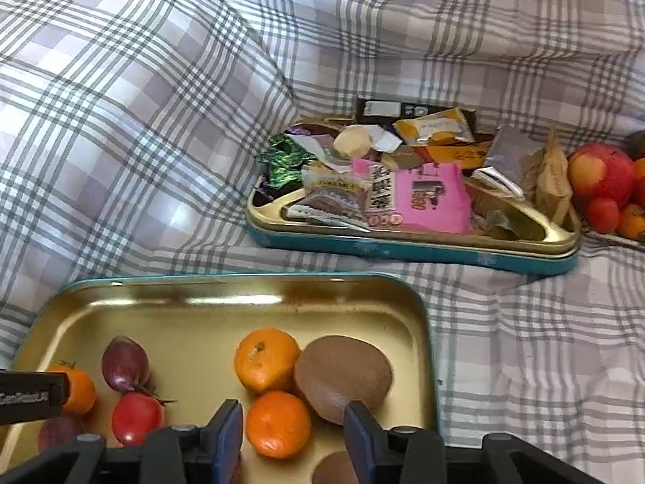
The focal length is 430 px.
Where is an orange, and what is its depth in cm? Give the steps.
Pixel: (278, 422)
Edge pixels: (274, 457), (282, 392)
Apparent span = sqrt((282 - 274)^2 + (457 - 392)^2) = 65 px
True span ≈ 3.8 cm
Distance from the camera = focal length * true span / apparent span = 430 * 3.8 / 65 = 25.1 cm
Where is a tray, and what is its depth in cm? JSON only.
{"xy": [191, 323], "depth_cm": 33.1}
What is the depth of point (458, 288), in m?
0.317
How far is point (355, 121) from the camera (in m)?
0.445
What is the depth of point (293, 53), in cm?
45.0
